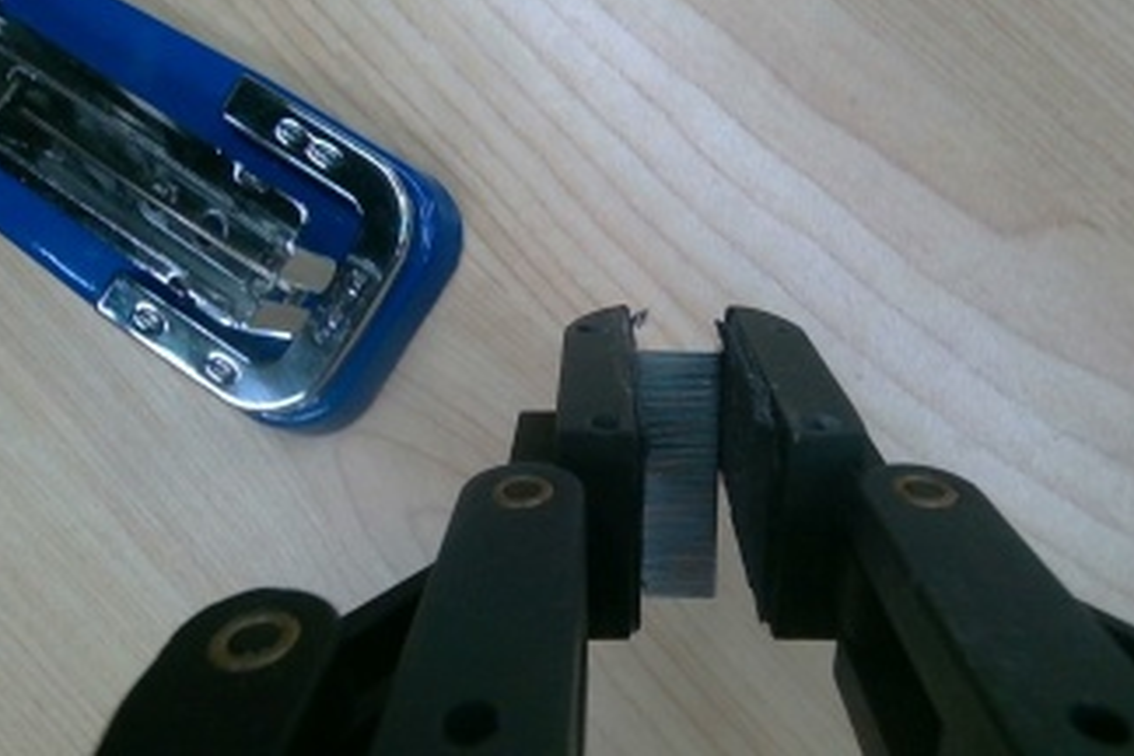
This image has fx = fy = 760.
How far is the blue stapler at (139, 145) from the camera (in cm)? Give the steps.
Actual size ≈ 5.2 cm
Endpoints: (61, 277), (200, 46)
Size in pixels = √((200 − 61)² + (277 − 46)²) = 270 px
Distance from the camera = focal length × actual size ÷ size in pixels = 760 × 5.2 ÷ 270 = 14.6 cm
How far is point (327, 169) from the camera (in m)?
0.139
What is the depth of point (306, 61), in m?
0.159
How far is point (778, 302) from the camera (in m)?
0.146
